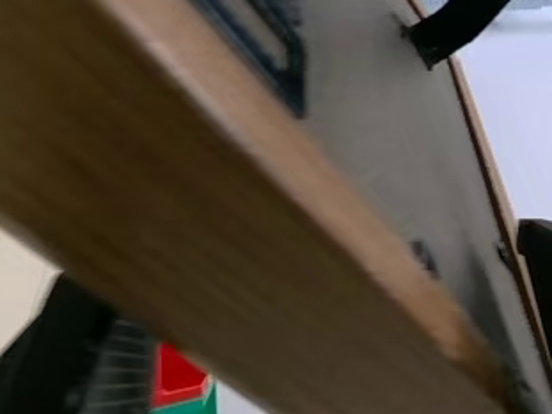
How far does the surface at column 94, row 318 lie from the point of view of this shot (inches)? The camera is 2.8 in from the surface at column 94, row 318.
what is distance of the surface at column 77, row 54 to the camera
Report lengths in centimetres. Approximately 5.5 cm.
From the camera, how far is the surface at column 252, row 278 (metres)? 0.062 m, roughly.
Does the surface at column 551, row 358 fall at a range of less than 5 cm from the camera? No
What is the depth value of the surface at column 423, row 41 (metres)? Roughly 0.159 m from the viewpoint.
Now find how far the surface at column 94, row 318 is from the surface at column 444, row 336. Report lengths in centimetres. The distance is about 3.5 cm.
